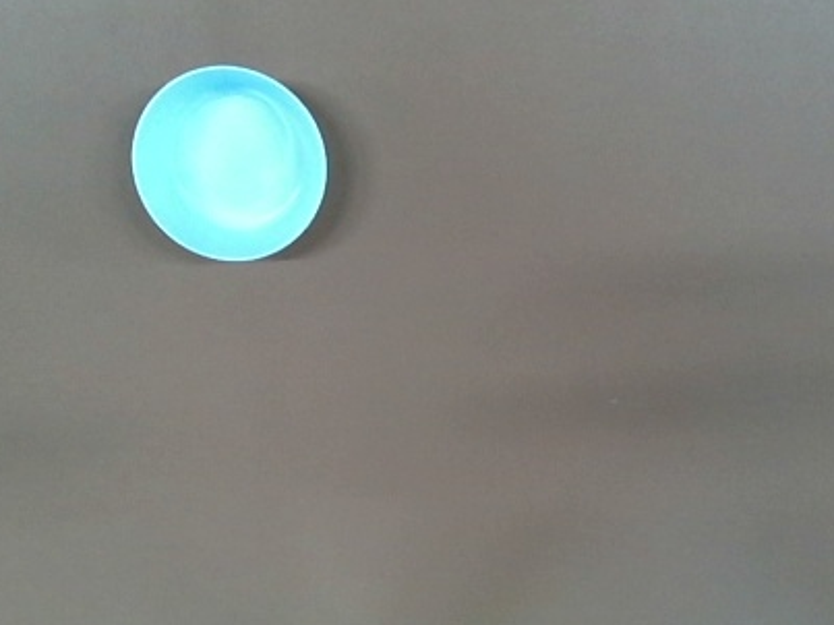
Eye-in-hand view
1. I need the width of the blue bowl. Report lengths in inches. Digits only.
4.7
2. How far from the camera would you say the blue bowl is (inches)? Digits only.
21.2
